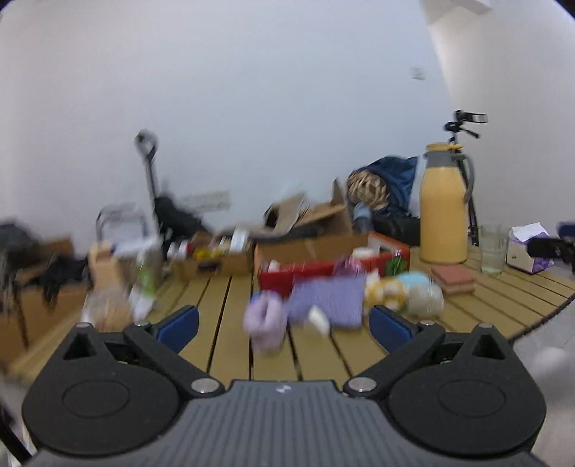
Estimate depth: the point at <297, 199>. Answer: It's 1059 mm away.
Give a pixel on a purple cloth, and its distance along the optical axis in mm. Answer: <329, 300>, 411 mm
What distance separates the point at <485, 167> from the camera? Answer: It's 1830 mm away.
Locate the yellow thermos and estimate the distance from the camera (mm). Answer: <444, 204>, 577 mm
is there a slatted wooden table here
Reply YES or NO. Answer: YES
